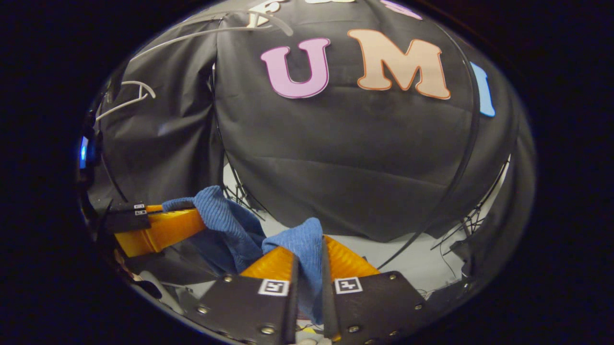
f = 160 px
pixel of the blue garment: (225, 225)
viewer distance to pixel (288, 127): 63cm
